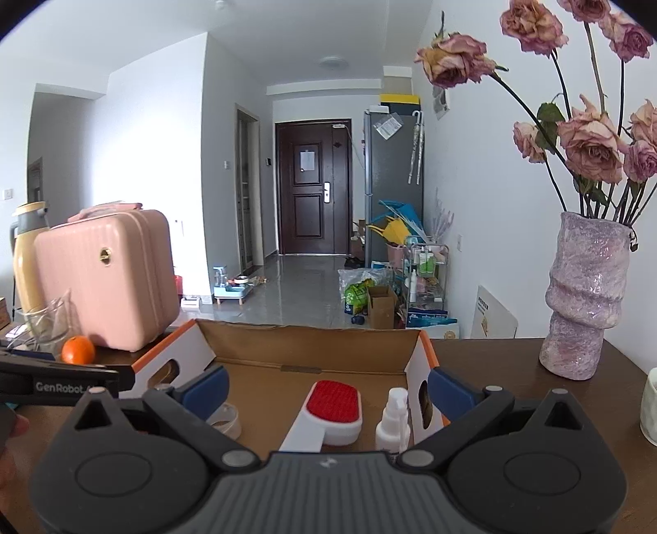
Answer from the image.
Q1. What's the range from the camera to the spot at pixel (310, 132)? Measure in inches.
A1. Its depth is about 162.9 inches.

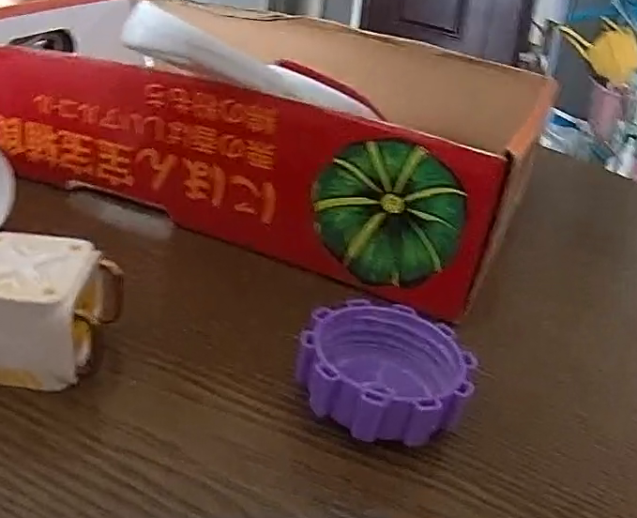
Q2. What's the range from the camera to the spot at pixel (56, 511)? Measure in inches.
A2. Its depth is about 6.1 inches.

